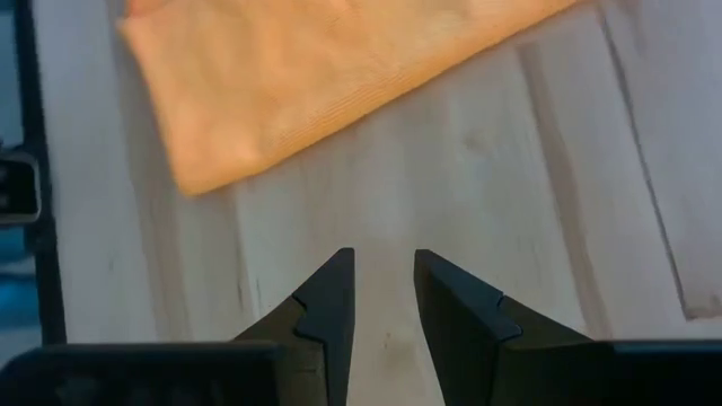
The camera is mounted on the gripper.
Query: camera to the orange towel @ x=304, y=78 distance pls
[millimeters] Just the number.
Result: 218
Query: I need to know: is the point at x=686, y=328 over 300 millimeters from the camera?
Result: No
Query: distance the orange towel @ x=304, y=78 and the point at x=672, y=230
[millimeters] Just the number.
Result: 210
Query: How far from the camera would you say the point at x=672, y=230 is, in millimeters? Just the number.
Result: 176
Query: Say how much deeper the point at x=167, y=314 sits than the point at x=643, y=203. [millimeters] Just the number.
Result: 50
Query: Would you say the point at x=555, y=178 is behind the point at x=238, y=290, depth-wise, from the camera's view?
Result: No
Query: Say how far the point at x=450, y=205 is from the point at x=643, y=203. [millimeters] Just the number.
Result: 93
